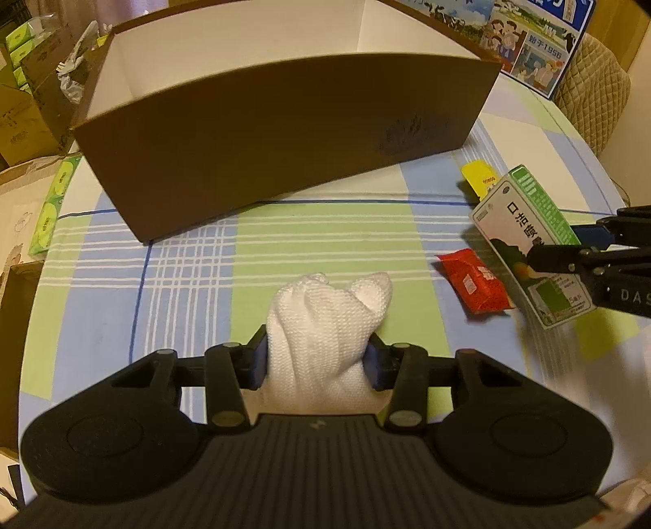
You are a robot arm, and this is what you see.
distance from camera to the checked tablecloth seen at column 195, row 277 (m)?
It's roughly 0.21 m from the lens.
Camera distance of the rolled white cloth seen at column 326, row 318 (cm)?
About 12 cm from the camera.
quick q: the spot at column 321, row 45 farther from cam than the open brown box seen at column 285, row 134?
yes
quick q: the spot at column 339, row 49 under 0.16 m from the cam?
no
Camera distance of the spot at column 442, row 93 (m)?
0.21 m from the camera.
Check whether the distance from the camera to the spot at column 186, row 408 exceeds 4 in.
yes
